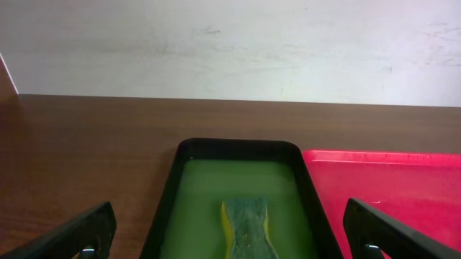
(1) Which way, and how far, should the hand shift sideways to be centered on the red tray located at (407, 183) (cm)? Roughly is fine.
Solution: My estimate is 28 cm right.
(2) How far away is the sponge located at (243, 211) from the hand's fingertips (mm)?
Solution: Close to 184 mm.
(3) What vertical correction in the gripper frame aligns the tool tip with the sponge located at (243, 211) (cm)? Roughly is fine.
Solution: Go 13 cm down.
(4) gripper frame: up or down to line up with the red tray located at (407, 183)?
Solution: Move down.
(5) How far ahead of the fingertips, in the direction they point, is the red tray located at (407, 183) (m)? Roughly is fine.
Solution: Estimated 0.22 m.
